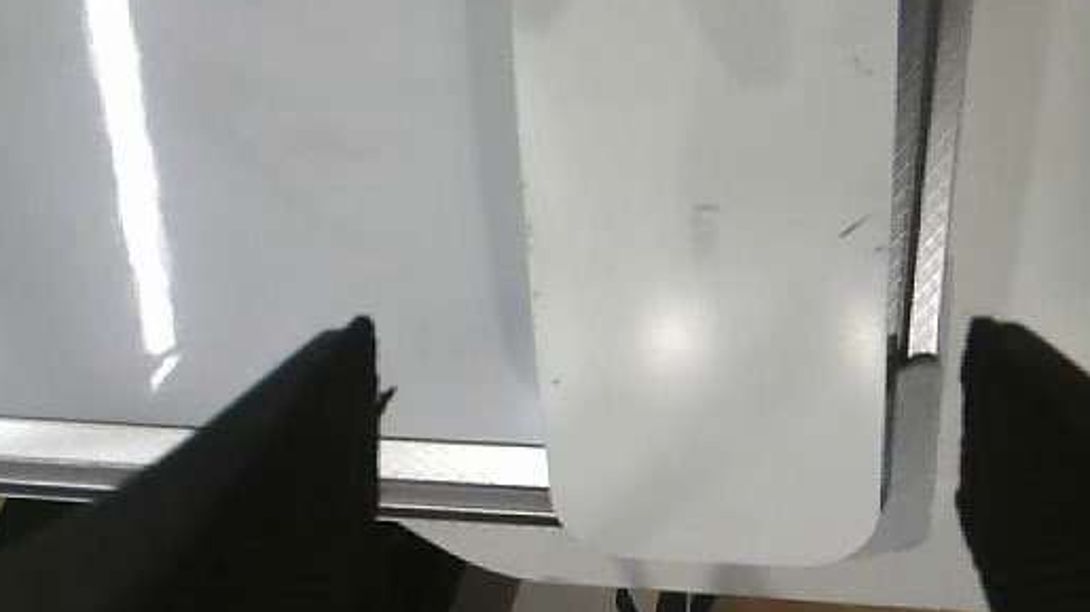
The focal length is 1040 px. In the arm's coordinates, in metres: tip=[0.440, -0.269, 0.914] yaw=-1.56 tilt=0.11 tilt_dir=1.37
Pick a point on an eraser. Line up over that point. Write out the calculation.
Eraser: pixel (707, 206)
Spot straight below the gripper: (694, 193)
Error right in the picture ≈ 0.002 m
Error up in the picture ≈ -0.002 m
Picture right, in the arm's axes = (cos(yaw), sin(yaw)) = (cos(-1.56), sin(-1.56)) = (0.011, -1.000)
Picture up, in the arm's axes = (-sin(yaw), cos(yaw)) = (1.000, 0.011)
Move = error right × picture right + error up × picture up = 0.002 × (0.011, -1.000) + (-0.002) × (1.000, 0.011) = (-0.002, -0.002) m
Goal = tip + move = (0.440, -0.269) + (-0.002, -0.002) = (0.438, -0.271) m
Distance to move = √((-0.002)² + (-0.002)²) = 0.003 m
Lined up to begin with (within 0.02 m)? 0.003 < 0.02, so yes
